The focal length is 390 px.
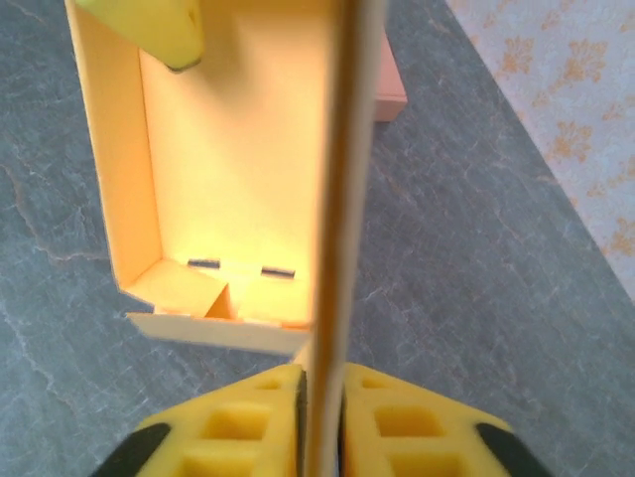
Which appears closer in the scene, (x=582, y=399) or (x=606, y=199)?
(x=582, y=399)

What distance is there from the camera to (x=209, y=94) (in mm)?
189

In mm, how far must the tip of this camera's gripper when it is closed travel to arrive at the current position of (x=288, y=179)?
128

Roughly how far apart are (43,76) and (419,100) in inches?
16.09

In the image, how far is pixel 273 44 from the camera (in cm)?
17.5

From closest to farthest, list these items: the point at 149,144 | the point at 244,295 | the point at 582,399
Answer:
the point at 149,144 < the point at 244,295 < the point at 582,399

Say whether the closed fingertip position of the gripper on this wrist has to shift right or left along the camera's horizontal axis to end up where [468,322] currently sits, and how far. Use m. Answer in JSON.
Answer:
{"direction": "right", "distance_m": 0.149}

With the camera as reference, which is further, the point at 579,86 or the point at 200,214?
the point at 579,86

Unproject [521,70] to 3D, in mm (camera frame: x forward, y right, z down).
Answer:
(535, 278, -229)

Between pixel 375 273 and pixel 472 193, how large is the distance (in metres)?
0.175

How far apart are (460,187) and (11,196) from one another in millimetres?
443

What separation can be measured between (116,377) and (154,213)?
0.147m

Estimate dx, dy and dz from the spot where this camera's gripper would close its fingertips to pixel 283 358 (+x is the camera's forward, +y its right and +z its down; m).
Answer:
(0.231, -0.032, 0.068)

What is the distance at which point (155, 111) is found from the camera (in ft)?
0.631

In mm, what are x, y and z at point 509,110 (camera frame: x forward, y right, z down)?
(546, 266, -176)

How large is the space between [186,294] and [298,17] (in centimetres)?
15.1

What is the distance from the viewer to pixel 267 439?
0.059 metres

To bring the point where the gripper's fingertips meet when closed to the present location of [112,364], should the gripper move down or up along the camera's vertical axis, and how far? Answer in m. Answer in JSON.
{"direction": "down", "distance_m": 0.061}

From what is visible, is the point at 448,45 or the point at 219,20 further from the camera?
the point at 448,45

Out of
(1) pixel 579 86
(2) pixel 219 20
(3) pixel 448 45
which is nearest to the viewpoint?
(2) pixel 219 20

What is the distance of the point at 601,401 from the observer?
1.330ft

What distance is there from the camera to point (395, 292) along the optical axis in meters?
0.381

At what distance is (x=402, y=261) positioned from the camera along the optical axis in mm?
397

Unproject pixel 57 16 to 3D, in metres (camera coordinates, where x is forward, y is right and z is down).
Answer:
(0.384, -0.264, -0.218)

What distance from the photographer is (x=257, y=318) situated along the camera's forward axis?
0.669 feet

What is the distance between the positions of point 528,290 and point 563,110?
247mm

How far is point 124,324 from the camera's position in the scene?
299mm
